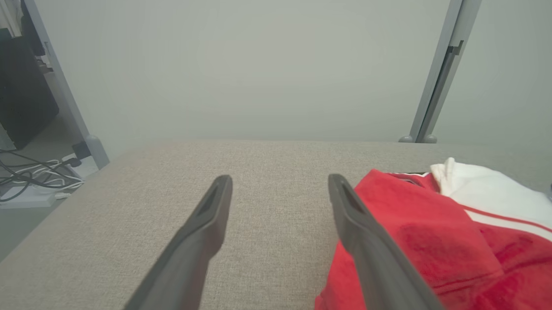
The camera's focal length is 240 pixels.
1. Check whether the distance from the camera to the spot at (207, 66) is below 100 cm. Reply YES or NO.
YES
2. In this picture, how far from the camera is the spot at (46, 159)? A rough figure will do.
about 109 cm
3. From the camera, how far is the spot at (486, 296)? A rough figure will do.
about 14 cm
